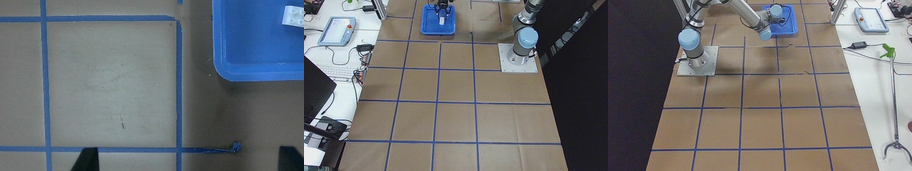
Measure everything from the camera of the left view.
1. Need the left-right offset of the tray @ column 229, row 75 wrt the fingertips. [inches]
3.5 inches to the right, more or less.
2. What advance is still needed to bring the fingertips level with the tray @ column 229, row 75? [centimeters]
Close to 32.8 centimeters.
